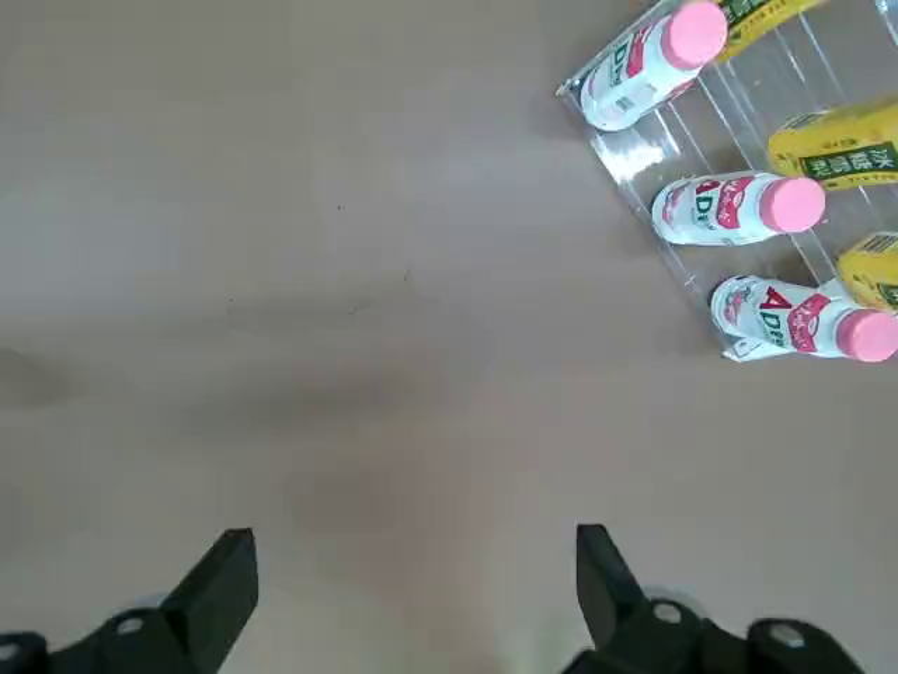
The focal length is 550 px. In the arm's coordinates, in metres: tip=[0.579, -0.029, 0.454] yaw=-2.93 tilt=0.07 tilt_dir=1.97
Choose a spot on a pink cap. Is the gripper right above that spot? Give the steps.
Pink cap: at (793, 202)
Going straight down, the gripper lands at: (438, 314)
Error right in the image: about 0.255 m
Error up in the image: about 0.104 m
Image right, in the arm's axes = (cos(yaw), sin(yaw)) = (cos(-2.93), sin(-2.93)) = (-0.978, -0.210)
Image up, in the arm's axes = (-sin(yaw), cos(yaw)) = (0.210, -0.978)
Move = error right * image right + error up * image up = 0.255 * (-0.978, -0.210) + 0.104 * (0.210, -0.978) = (-0.228, -0.155) m
New position = tip + move = (0.579, -0.029) + (-0.228, -0.155) = (0.351, -0.184) m
Length of the move = sqrt((-0.228)^2 + (-0.155)^2) = 0.276 m
Lined up (within 0.02 m)? 0.276 >= 0.02, so no
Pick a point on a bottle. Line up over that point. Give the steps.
Bottle: at (655, 62)
Going straight down, the gripper lands at: (438, 314)
Error right in the image: about 0.162 m
Error up in the image: about 0.205 m
Image right, in the arm's axes = (cos(yaw), sin(yaw)) = (cos(-2.93), sin(-2.93)) = (-0.978, -0.210)
Image up, in the arm's axes = (-sin(yaw), cos(yaw)) = (0.210, -0.978)
Move = error right * image right + error up * image up = 0.162 * (-0.978, -0.210) + 0.205 * (0.210, -0.978) = (-0.115, -0.235) m
New position = tip + move = (0.579, -0.029) + (-0.115, -0.235) = (0.464, -0.264) m
Length of the move = sqrt((-0.115)^2 + (-0.235)^2) = 0.262 m
Lined up already (within 0.02 m)? 0.262 >= 0.02, so no
